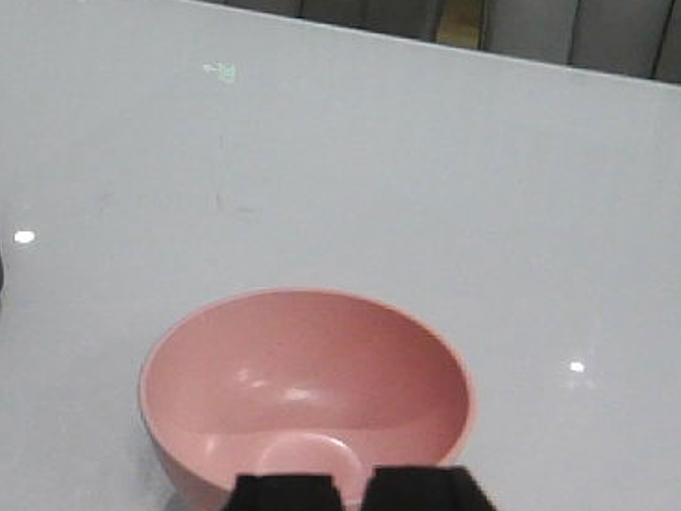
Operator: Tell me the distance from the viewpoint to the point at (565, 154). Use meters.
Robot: Close to 0.707 meters.
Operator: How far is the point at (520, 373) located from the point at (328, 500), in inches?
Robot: About 15.2 inches apart.
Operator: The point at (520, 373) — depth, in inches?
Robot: Approximately 18.6 inches.
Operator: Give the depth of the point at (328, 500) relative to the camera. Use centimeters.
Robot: Roughly 10.0 centimeters.
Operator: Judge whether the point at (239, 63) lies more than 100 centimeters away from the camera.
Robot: No.
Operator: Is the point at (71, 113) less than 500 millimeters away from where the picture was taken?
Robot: No.
